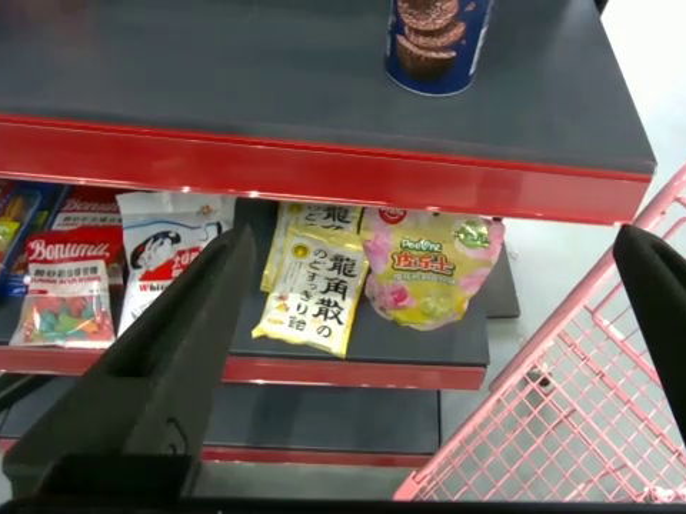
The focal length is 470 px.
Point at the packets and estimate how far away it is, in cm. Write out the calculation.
Pixel: (319, 279)
Edges: (298, 343), (326, 234)
Size in pixels = √((326 − 298)² + (343 − 234)²) = 113 px
Actual size ≈ 17.1 cm
Distance from the camera = focal length × actual size ÷ size in pixels = 470 × 17.1 ÷ 113 = 71.1 cm
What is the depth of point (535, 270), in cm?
141.6
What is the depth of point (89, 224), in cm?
67.7
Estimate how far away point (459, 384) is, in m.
0.677
